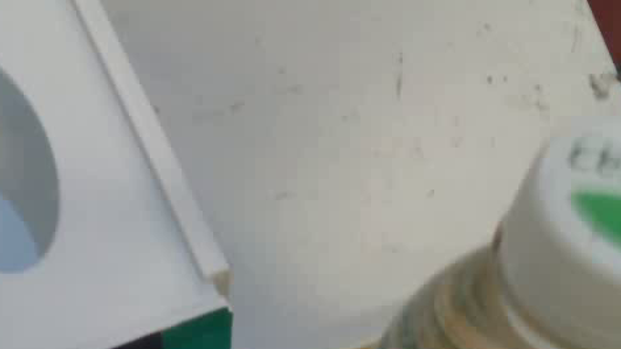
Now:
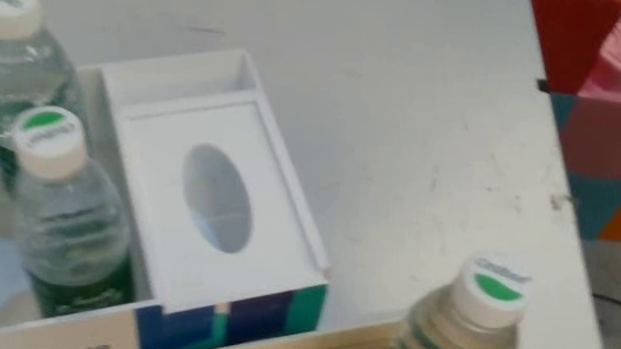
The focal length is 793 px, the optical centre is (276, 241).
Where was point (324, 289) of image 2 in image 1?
[225, 315]
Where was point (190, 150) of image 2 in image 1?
out of view
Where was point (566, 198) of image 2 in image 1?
[613, 77]
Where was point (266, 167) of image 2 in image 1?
[82, 83]
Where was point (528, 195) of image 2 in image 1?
[555, 82]
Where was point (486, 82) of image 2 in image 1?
out of view
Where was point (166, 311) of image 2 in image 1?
out of view
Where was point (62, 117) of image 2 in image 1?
out of view
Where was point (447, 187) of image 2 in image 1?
[424, 86]
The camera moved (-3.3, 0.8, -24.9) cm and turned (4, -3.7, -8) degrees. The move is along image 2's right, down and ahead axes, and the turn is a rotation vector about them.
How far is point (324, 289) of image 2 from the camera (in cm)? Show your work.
In image 1: (225, 315)
Lens distortion: small
With the camera's turn undone = (225, 315) rotated by (-4, 3.7, 8) degrees = (262, 367)
Disparity in y = 367 - 289 = 78 px
Pixels from centre = 367 - 241 = 126 px
Depth = (focal length · move down - pixels from centre · move ahead) / disparity = (793 · 0.8 - 126 · (-24.9)) / 78 = (634.4 - (-3137.4)) / 78 = 3771.8 / 78 = 48.4 cm
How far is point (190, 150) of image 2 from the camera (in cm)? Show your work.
In image 1: out of view, so can't triangulate
Estimated depth ≈ 51.9 cm
